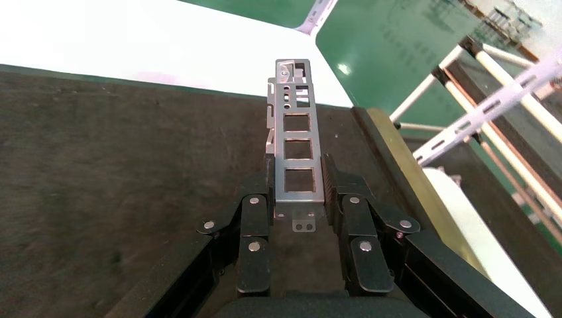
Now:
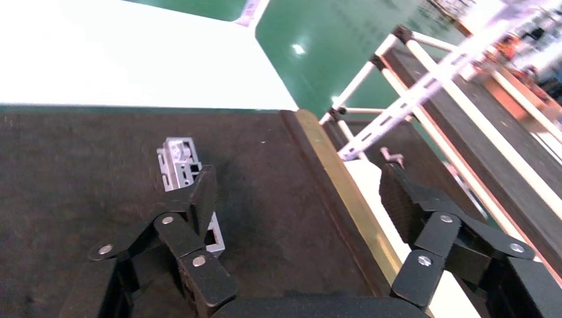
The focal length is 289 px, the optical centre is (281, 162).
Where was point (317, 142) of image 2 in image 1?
[391, 142]
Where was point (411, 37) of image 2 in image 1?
[481, 48]
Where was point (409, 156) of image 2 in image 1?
[468, 179]
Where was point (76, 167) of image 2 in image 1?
[161, 138]
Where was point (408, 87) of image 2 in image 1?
[476, 102]
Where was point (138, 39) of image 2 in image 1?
[211, 38]
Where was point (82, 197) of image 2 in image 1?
[166, 166]
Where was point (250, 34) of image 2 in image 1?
[311, 41]
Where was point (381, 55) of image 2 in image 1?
[445, 68]
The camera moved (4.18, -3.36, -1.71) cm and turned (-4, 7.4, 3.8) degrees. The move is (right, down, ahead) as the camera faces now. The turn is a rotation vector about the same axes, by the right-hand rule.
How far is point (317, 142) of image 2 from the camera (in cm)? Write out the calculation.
In image 1: (391, 142)
Lens distortion: small
Without the rotation = (391, 142) rotated by (4, -7.4, -3.8) degrees = (349, 117)
Disparity in x = 349 − 317 = 32 px
Pixels from centre = 349 − 281 = 68 px
Depth = (focal length × move right − pixels from centre × move ahead) ÷ disparity = (289 × 4.18 − 68 × (-1.71)) ÷ 32 = (1208.02 − (-116.28)) ÷ 32 = 1324.3 ÷ 32 = 41.4 cm
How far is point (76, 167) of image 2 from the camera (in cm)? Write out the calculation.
In image 1: (161, 138)
Lens distortion: small
Without the rotation = (161, 138) rotated by (4, -7.4, -3.8) degrees = (111, 125)
Disparity in y = 125 − 167 = -42 px
Pixels from centre = 125 − 162 = -37 px
Depth = (focal length × move down − pixels from centre × move ahead) ÷ disparity = (289 × (-3.36) − (-37) × (-1.71)) ÷ (-42) = (-971.04 − 63.27) ÷ (-42) = -1034.31 ÷ (-42) = 24.6 cm
